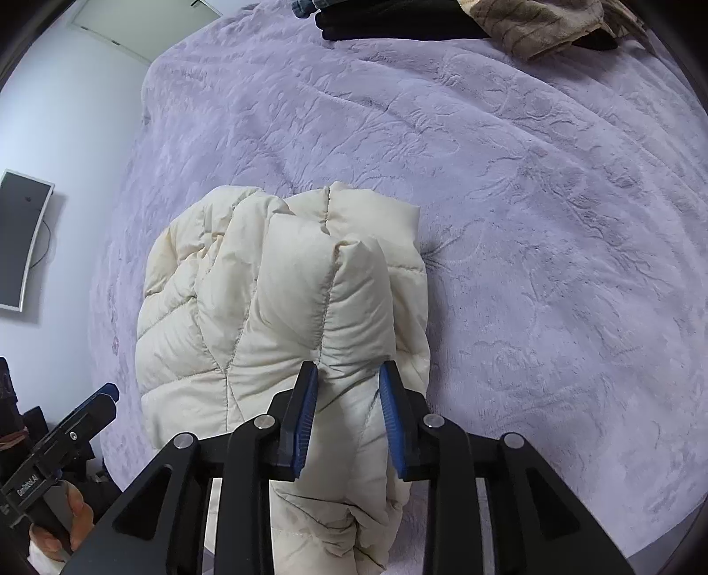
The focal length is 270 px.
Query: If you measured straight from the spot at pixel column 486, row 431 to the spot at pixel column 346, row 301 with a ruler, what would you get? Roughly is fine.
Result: About 11 centimeters
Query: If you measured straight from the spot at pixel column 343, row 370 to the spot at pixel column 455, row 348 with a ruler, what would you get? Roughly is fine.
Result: About 7 centimeters
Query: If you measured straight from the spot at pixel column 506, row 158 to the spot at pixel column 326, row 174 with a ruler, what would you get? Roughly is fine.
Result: About 14 centimeters
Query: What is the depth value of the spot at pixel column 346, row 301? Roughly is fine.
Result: About 11 centimeters
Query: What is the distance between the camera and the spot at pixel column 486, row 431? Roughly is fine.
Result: About 13 centimeters
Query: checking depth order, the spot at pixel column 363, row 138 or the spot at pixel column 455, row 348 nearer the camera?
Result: The spot at pixel column 455, row 348
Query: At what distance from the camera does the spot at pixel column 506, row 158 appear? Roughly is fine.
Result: About 14 centimeters
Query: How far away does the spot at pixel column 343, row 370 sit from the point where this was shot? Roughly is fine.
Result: About 11 centimeters
